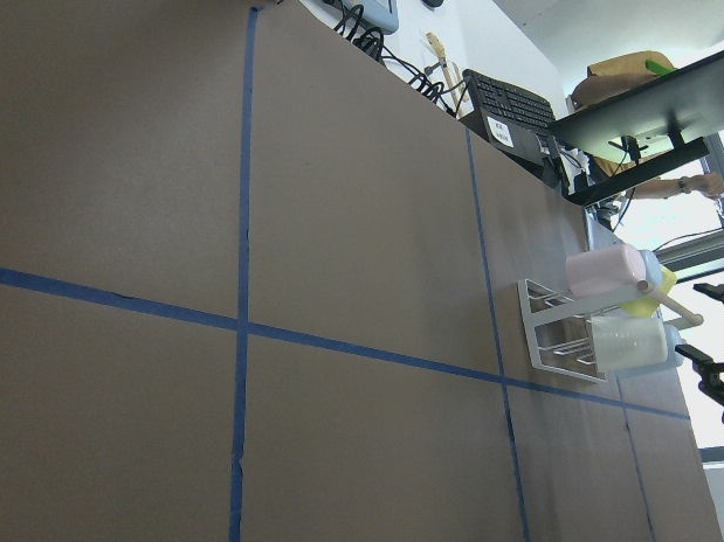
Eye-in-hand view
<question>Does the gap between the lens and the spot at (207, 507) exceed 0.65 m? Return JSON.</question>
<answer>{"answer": false}</answer>
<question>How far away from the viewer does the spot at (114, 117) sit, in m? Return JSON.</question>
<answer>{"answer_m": 0.409}</answer>
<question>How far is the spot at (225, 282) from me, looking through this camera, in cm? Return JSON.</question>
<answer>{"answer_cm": 43.6}</answer>
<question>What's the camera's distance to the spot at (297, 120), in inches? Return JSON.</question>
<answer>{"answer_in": 22.1}</answer>
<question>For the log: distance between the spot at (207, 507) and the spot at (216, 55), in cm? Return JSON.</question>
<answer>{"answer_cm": 39.0}</answer>
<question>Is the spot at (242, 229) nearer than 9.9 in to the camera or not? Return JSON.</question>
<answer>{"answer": false}</answer>
